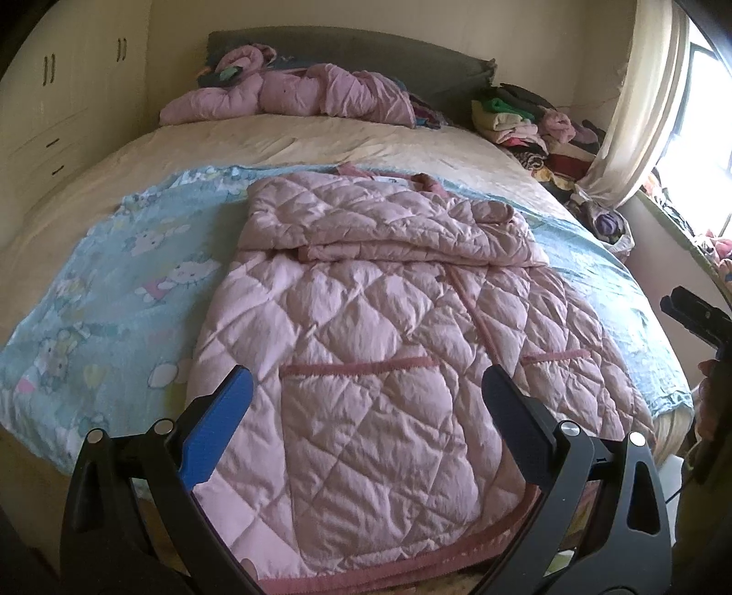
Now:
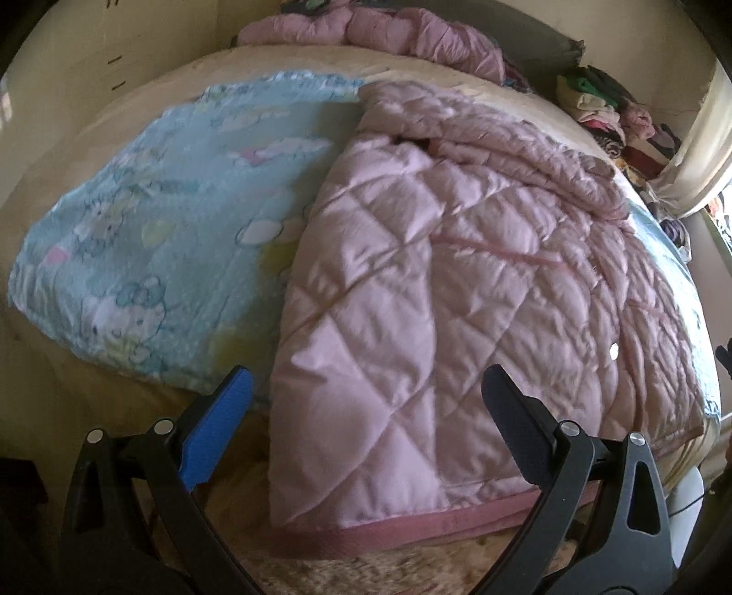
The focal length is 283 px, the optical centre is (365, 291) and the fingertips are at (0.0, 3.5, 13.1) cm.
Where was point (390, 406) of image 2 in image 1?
[254, 509]
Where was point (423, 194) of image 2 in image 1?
[279, 324]
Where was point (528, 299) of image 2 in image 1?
[372, 410]
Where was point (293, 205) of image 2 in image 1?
[184, 345]
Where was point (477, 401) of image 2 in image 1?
[324, 502]
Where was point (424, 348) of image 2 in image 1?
[274, 469]
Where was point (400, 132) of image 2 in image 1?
[271, 246]
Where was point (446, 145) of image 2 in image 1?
[314, 250]
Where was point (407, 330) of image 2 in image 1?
[259, 457]
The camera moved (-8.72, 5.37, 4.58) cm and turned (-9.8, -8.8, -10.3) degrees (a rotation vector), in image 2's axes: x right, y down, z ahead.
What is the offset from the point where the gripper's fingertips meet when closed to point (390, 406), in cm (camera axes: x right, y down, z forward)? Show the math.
Same point in image 1: (254, 509)
Lens distortion: too large to triangulate
Estimated depth ≈ 12.7 cm
Right of the camera ≈ 1.2 cm
Down from the camera ≈ 5.5 cm
From the fingertips = (right, down, depth) − fingertips = (1.2, 5.5, 12.7) − (0.0, 3.5, 13.1) = (1.2, 2.0, -0.4) cm
Between the fingers? no
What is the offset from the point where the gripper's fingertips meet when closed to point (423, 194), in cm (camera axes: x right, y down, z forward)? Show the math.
Same point in image 1: (279, 324)
Lens distortion: too large to triangulate
Estimated depth ≈ 21.6 cm
Right of the camera ≈ 4.7 cm
Down from the camera ≈ -7.9 cm
From the fingertips = (right, down, depth) − fingertips = (4.7, -7.9, 21.6) − (0.0, 3.5, 13.1) = (4.7, -11.4, 8.5) cm
Between the fingers? no
